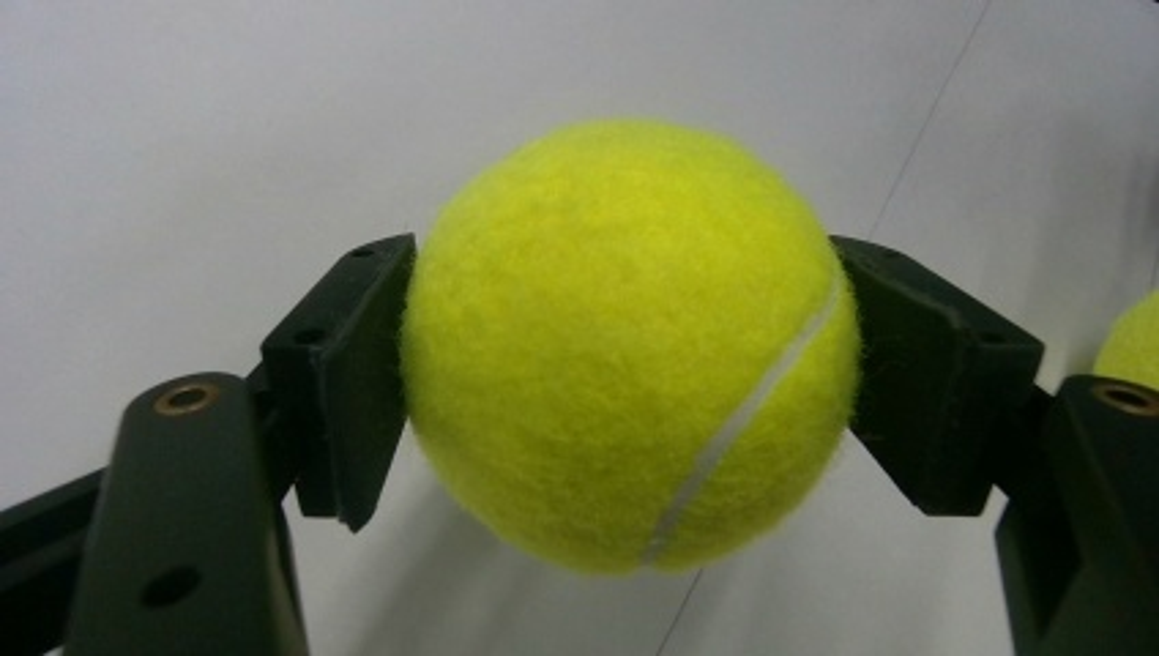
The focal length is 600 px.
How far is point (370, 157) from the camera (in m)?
0.173
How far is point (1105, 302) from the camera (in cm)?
19.8
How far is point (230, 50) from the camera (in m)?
0.182
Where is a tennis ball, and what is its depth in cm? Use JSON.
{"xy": [630, 323], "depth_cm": 5.3}
